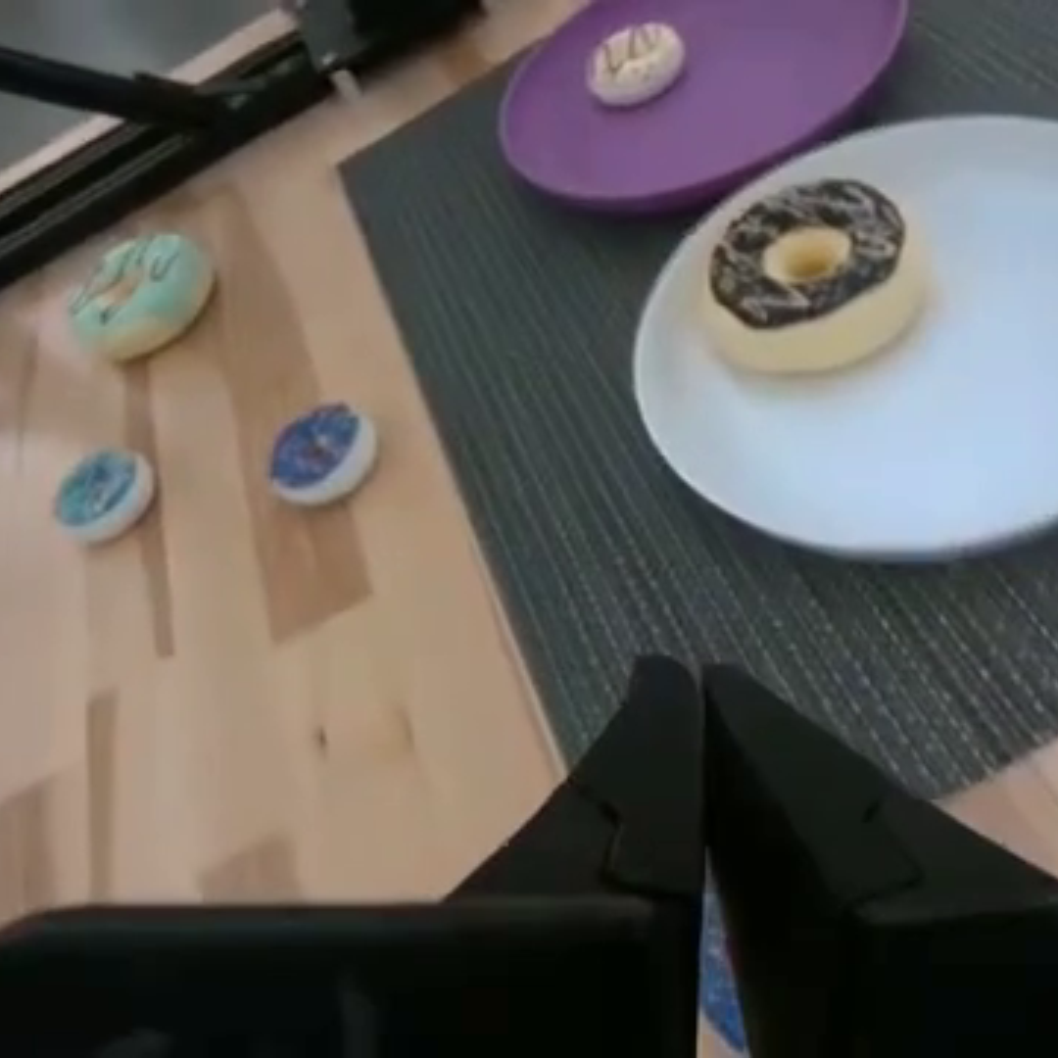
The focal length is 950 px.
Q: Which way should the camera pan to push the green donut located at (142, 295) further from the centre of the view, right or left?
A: right
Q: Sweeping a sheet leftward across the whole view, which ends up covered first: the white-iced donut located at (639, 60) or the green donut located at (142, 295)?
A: the white-iced donut
